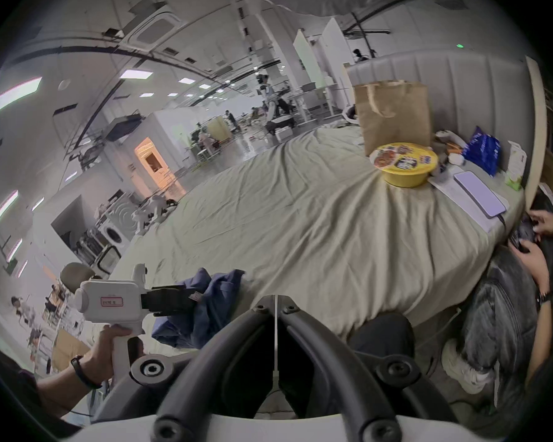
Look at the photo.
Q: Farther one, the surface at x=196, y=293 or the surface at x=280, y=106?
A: The surface at x=280, y=106.
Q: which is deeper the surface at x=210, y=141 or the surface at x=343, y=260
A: The surface at x=210, y=141.
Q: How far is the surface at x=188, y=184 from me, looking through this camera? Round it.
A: About 4.26 metres.
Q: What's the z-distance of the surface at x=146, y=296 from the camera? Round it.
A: About 0.20 metres.
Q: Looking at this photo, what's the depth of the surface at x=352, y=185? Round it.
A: About 0.45 metres.
